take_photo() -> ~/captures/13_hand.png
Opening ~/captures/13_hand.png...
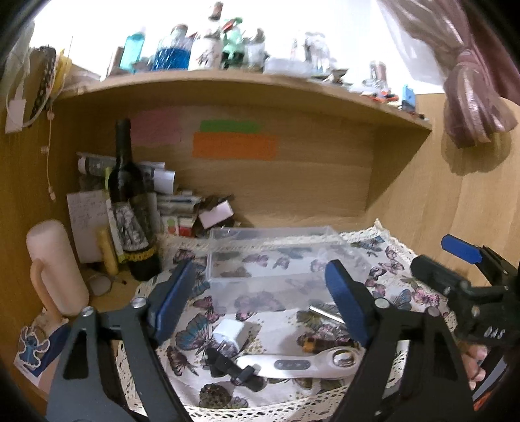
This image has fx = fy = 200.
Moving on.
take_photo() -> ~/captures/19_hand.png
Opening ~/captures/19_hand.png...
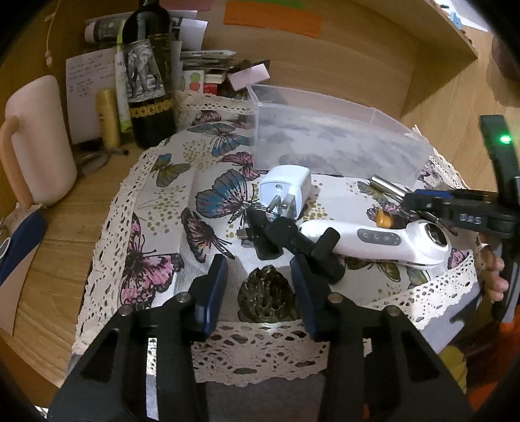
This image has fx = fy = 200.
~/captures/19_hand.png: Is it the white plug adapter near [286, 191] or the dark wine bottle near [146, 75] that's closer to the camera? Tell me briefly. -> the white plug adapter
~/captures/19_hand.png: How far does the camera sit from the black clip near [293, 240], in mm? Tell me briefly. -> Roughly 126 millimeters from the viewpoint.
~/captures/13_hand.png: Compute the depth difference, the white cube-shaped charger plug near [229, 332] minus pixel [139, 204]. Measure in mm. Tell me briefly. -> Around -77 millimeters, I think.
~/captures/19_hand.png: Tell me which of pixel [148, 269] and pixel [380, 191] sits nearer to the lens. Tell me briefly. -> Pixel [148, 269] is in front.
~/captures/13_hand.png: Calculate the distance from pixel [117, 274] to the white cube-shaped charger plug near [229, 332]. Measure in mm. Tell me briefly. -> Close to 274 millimeters.
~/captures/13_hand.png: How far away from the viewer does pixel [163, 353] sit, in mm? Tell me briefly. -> Maybe 178 millimeters.
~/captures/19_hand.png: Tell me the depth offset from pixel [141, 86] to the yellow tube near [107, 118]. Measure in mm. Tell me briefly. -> I'd say 29 millimeters.
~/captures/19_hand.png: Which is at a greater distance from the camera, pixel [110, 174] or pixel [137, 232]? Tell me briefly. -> Pixel [110, 174] is the more distant one.
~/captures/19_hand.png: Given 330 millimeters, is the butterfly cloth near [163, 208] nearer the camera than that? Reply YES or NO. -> YES
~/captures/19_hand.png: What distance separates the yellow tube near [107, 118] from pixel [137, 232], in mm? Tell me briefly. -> Roughly 220 millimeters.
